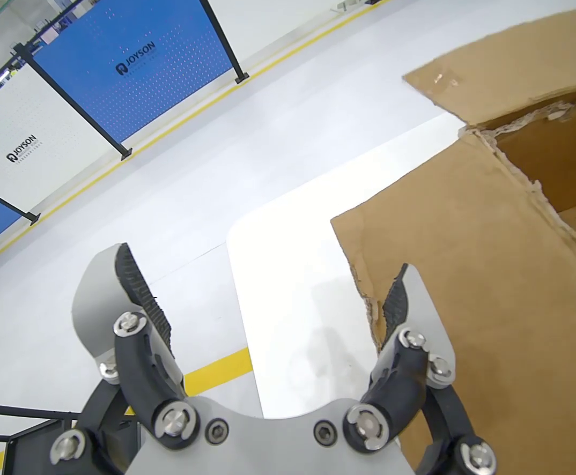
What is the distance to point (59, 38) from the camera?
1.854m

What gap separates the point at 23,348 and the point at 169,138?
203.3 centimetres

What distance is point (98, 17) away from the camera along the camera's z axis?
186.7 centimetres

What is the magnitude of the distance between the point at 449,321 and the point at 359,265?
72mm

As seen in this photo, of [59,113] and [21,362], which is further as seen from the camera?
[59,113]

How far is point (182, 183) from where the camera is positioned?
1.867 meters

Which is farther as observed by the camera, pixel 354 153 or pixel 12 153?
pixel 12 153

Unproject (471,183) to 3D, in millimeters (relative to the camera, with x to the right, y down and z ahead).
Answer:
(125, -37, 183)

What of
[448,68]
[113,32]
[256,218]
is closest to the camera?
[448,68]

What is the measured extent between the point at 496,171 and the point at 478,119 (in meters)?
0.047

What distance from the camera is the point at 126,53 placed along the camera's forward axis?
6.872 feet

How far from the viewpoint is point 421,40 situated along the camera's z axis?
181.9cm

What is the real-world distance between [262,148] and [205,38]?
136.3 centimetres

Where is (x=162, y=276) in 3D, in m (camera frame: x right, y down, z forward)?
(-0.723, 0.225, 1.416)

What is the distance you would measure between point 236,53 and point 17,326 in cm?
291.0

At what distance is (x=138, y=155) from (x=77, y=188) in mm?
845

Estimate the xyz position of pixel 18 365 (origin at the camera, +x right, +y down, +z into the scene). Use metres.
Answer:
(-1.751, 0.826, 1.389)

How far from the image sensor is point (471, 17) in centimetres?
178.9

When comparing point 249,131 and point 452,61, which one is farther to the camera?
point 249,131

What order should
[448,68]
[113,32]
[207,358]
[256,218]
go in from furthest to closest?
[113,32] → [207,358] → [256,218] → [448,68]

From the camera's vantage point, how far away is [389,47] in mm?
1910

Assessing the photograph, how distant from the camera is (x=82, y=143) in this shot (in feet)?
7.943

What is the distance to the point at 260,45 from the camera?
7.940 feet
